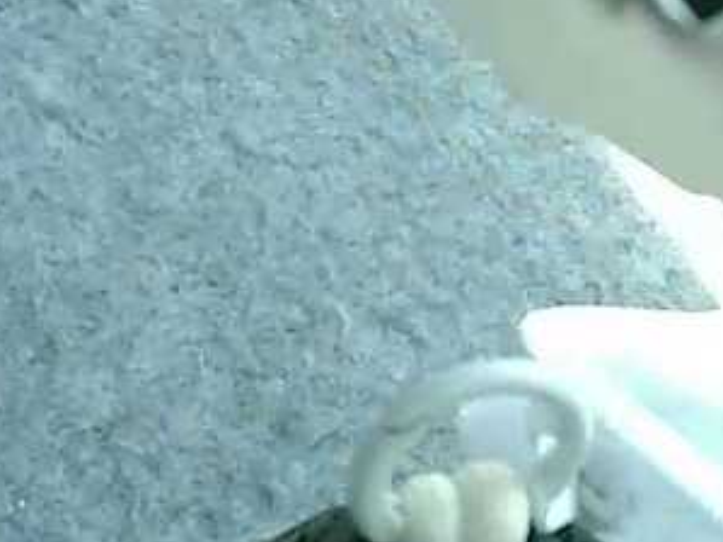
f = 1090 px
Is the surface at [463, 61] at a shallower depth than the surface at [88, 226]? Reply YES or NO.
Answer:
NO
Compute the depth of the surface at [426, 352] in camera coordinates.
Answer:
28.3 centimetres
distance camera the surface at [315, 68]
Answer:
33.8 centimetres
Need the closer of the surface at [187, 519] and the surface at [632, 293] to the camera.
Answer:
The surface at [187, 519]
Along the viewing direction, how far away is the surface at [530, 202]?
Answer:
32.2 centimetres
